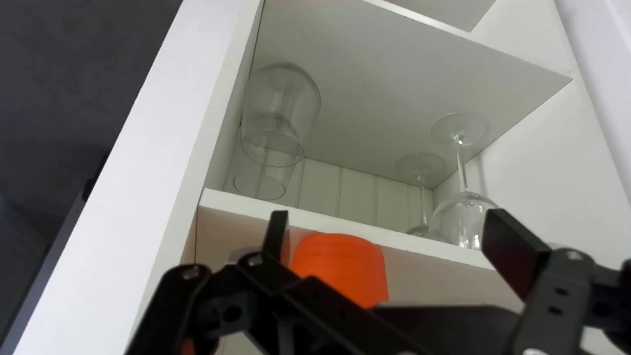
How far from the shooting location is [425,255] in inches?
9.52

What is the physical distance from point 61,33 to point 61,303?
6.378ft

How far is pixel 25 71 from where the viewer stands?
6.826 feet

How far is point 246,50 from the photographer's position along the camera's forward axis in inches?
11.67

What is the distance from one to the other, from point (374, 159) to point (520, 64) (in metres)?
0.244

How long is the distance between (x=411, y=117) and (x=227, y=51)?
289 mm

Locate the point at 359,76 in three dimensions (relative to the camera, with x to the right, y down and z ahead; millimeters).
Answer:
(50, -123, 432)

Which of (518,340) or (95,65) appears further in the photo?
(95,65)

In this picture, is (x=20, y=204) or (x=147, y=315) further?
(x=20, y=204)

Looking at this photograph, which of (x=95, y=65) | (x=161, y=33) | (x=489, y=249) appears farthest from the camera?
(x=95, y=65)

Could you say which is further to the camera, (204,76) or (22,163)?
(22,163)

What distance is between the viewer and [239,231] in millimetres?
234

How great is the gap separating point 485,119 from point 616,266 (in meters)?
0.229

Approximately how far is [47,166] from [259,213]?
342.1cm

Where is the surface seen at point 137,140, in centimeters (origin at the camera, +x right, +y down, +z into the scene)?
(-27.9, -6.1, 56.3)

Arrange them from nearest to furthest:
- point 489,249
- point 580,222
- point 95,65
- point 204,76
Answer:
point 489,249 → point 580,222 → point 204,76 → point 95,65

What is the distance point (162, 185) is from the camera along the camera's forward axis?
53.5 centimetres

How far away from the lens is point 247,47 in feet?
0.984

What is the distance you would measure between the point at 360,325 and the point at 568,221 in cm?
37.5

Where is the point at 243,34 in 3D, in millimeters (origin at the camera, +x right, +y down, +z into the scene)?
(-57, -112, 281)

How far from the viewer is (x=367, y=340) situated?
0.074 m

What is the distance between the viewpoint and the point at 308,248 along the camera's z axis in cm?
22.0

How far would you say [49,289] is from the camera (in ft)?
1.439
